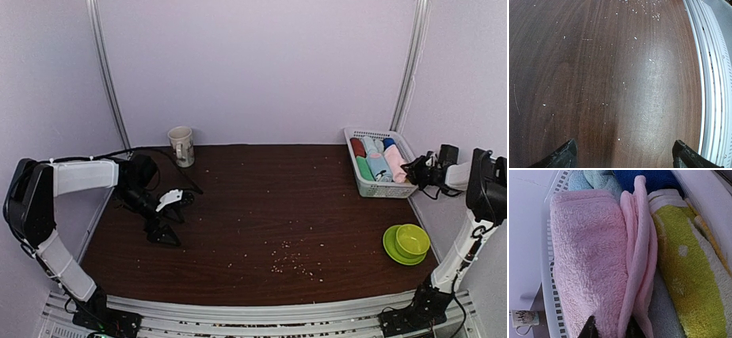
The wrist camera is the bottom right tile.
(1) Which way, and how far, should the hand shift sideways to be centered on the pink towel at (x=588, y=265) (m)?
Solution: left: 0.014m
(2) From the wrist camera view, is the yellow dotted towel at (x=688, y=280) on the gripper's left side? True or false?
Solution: false
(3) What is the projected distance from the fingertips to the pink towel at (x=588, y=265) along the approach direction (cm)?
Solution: 1.5cm
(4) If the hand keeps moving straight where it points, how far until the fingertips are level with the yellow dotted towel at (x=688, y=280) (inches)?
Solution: 0.8in
